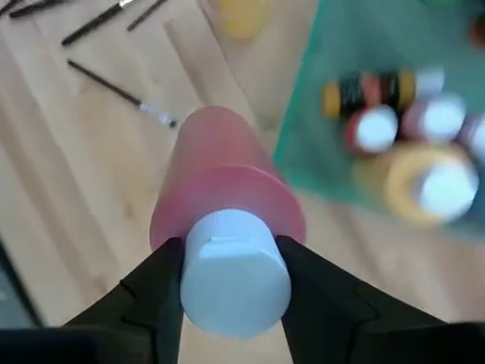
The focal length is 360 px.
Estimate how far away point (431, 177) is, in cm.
19.8
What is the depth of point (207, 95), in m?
0.38
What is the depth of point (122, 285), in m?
0.07
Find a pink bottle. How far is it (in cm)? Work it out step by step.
Pixel: (221, 214)
Opposite edges: (157, 203), (303, 242)
Size in pixels = √((303 − 157)² + (242 − 203)²) = 151 px
Physical size ≈ 4.8 cm
Distance = focal length × physical size ÷ size in pixels = 360 × 4.8 ÷ 151 = 11.4 cm
